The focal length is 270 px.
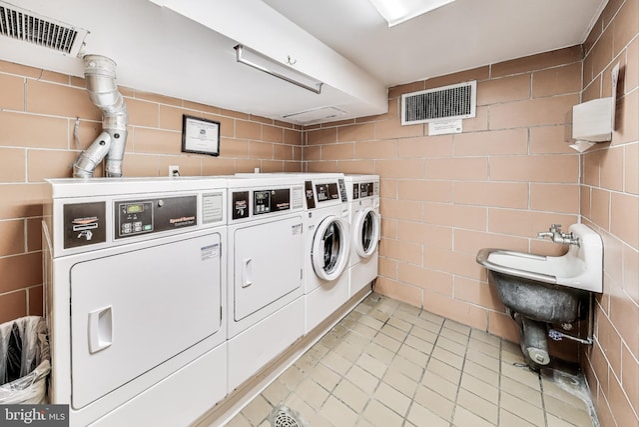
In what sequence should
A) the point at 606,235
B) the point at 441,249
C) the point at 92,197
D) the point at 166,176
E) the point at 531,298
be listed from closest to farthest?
1. the point at 92,197
2. the point at 606,235
3. the point at 531,298
4. the point at 166,176
5. the point at 441,249

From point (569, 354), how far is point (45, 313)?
11.1 feet

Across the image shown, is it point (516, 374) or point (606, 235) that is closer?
point (606, 235)

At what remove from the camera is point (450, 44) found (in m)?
1.87

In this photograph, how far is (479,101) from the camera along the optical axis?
224cm

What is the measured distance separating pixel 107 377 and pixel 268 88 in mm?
1894

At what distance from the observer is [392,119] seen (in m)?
2.73

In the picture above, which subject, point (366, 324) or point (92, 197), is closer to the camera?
point (92, 197)

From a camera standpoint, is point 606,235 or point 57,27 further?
point 606,235

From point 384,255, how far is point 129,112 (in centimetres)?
260

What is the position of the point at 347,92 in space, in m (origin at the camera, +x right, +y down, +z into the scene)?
(0.23, -0.97, 2.12)

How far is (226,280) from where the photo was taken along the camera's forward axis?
1457 mm

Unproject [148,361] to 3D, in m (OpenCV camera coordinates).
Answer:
(-0.75, 0.65, 1.17)

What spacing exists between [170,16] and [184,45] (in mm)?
248

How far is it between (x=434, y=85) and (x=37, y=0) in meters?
2.60

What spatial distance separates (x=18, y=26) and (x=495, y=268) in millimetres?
2828

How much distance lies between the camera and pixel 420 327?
2410mm

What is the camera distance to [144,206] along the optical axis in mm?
1130

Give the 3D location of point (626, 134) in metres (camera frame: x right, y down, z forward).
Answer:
(1.35, -0.35, 1.17)

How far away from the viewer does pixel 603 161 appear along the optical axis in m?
1.44

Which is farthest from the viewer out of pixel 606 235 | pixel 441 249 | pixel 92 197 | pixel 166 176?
pixel 441 249

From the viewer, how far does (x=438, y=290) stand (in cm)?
258

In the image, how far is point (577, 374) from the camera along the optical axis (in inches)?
72.2
